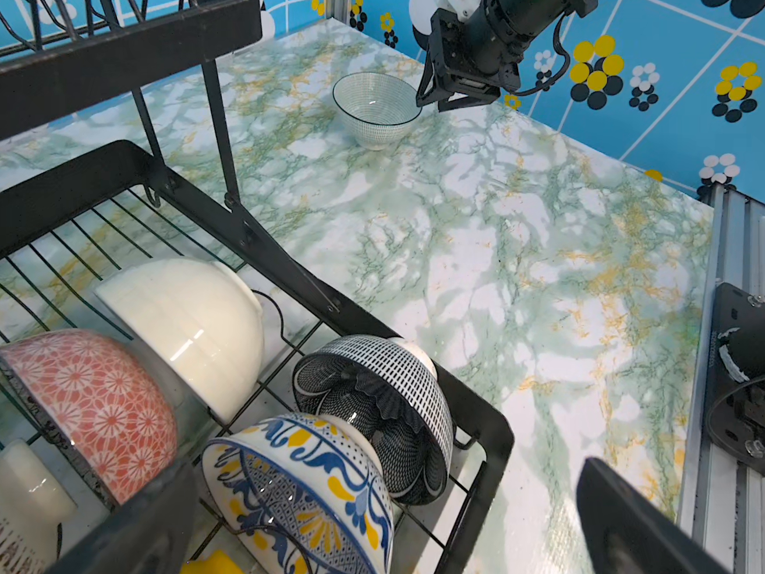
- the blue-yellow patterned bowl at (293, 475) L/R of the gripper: left
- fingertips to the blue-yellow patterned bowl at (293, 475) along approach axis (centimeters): 4.9
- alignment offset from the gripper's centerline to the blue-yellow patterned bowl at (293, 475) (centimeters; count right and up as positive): (-3.7, -6.7)
